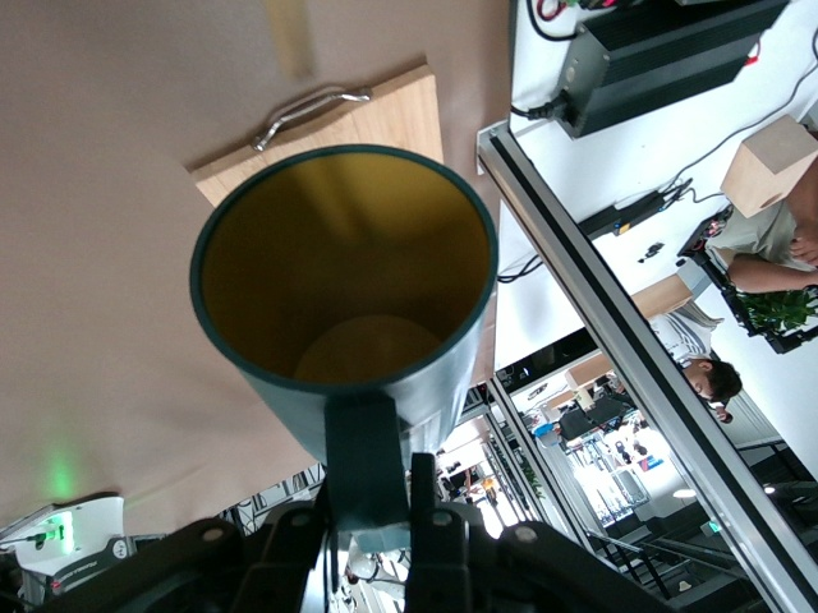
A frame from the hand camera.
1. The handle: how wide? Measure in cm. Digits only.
1.8
